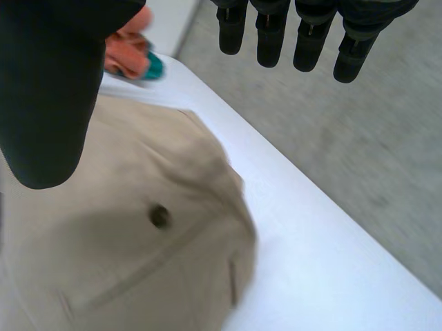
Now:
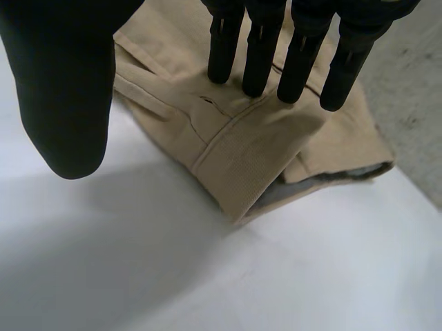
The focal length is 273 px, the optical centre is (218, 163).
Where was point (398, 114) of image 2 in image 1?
[365, 198]
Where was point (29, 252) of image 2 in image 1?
out of view
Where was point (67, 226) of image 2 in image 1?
out of view
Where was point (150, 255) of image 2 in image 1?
out of view
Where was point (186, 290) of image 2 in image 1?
out of view
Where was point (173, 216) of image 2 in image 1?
out of view
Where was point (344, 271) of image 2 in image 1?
out of view
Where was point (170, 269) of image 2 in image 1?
out of view
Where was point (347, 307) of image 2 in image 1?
out of view
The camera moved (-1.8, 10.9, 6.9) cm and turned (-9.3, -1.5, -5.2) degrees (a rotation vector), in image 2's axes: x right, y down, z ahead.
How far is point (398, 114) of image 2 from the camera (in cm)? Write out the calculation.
Same point in image 1: (365, 198)
Lens distortion: small
Corrected for the turn = (365, 198) rotated by (9.3, 1.5, 5.2) degrees = (371, 167)
Shift in y = 167 - 114 = 53 px
Pixels from centre = 167 - 163 = 4 px
Depth = (focal length * move down - pixels from centre * move ahead) / shift = (273 * 10.9 - 4 * 6.9) / 53 = (2975.7 - 27.6) / 53 = 2948.1 / 53 = 55.6 cm
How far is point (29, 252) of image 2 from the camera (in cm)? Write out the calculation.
Same point in image 1: out of view, so can't triangulate
Depth ≈ 15.4 cm
